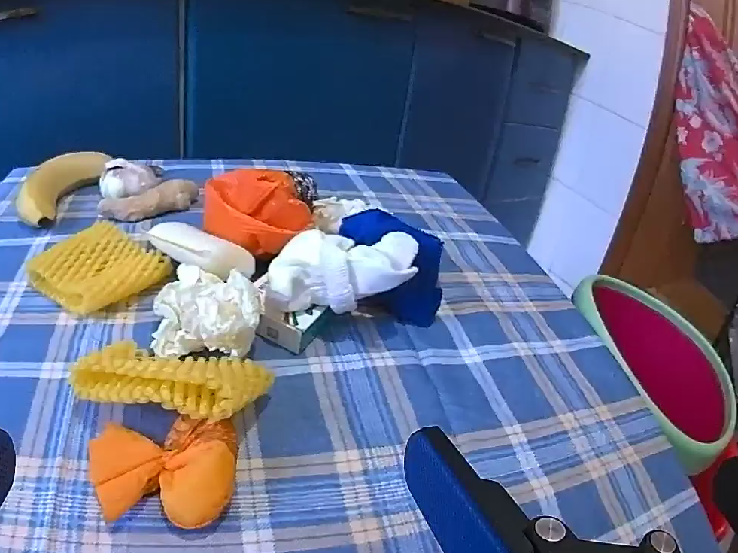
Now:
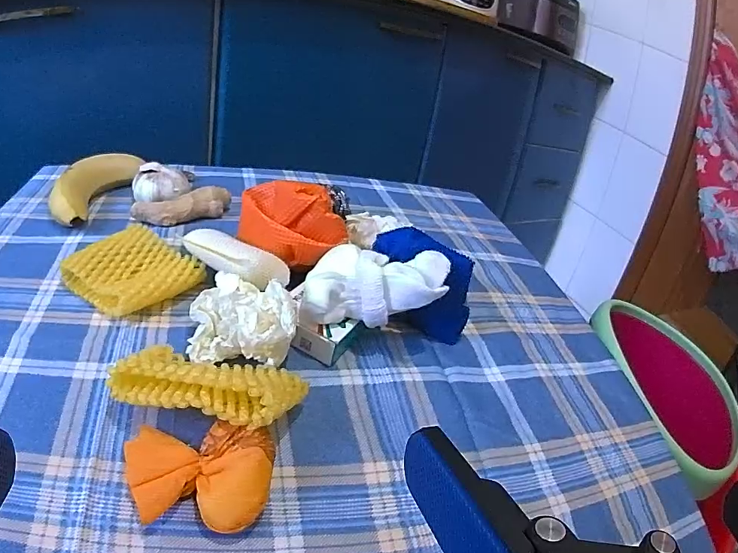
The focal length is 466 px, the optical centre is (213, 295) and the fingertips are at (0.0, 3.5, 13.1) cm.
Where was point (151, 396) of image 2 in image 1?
[112, 392]
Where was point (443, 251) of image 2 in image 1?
[410, 232]
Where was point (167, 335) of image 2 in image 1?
[132, 331]
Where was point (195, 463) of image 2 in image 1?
[159, 459]
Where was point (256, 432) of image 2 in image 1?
[217, 425]
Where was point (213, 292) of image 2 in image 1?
[175, 285]
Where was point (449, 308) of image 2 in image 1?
[420, 290]
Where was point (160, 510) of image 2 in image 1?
[124, 507]
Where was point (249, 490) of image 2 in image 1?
[212, 484]
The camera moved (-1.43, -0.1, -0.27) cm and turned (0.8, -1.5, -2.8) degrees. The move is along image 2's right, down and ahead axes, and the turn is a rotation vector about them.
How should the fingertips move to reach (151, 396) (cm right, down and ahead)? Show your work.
Same point in image 1: (112, 392)
Lens distortion: too large to triangulate
Estimated depth: about 21.1 cm
Right of the camera: about -2.9 cm
Down from the camera: about 4.7 cm
From the fingertips = (right, down, depth) - fingertips = (-2.9, 4.7, 21.1) - (0.0, 3.5, 13.1) = (-2.9, 1.2, 8.0) cm
Is that point where the fingertips would close? no
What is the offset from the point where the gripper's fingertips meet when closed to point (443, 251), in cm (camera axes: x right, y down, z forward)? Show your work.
Same point in image 1: (410, 232)
Lens distortion: too large to triangulate
Estimated depth: about 26.1 cm
Right of the camera: about 14.2 cm
Down from the camera: about -2.7 cm
From the fingertips = (right, down, depth) - fingertips = (14.2, -2.7, 26.1) - (0.0, 3.5, 13.1) = (14.2, -6.2, 13.0) cm
Is that point where the fingertips would close? no
